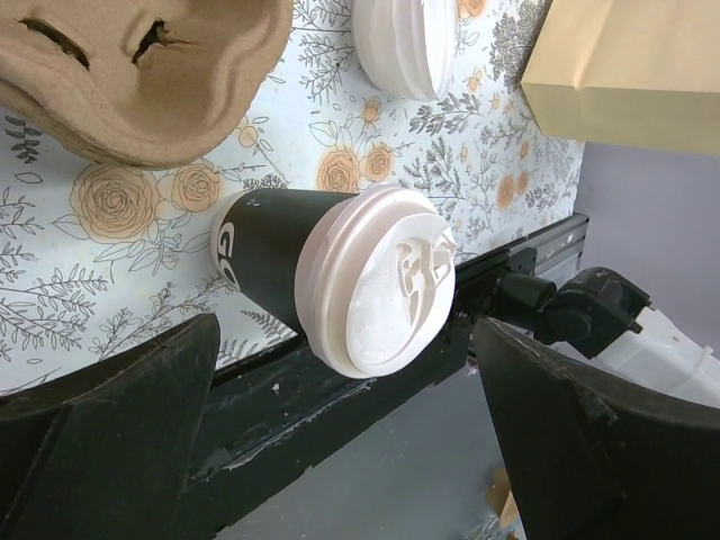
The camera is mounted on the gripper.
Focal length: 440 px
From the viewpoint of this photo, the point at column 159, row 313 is 24.1 centimeters away.
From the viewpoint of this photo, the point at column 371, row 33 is 25.9 centimeters away.
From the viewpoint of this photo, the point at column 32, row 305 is 19.7 centimeters away.
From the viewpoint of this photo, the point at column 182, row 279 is 24.6 centimeters away.
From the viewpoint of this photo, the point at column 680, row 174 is 61.1 centimeters away.
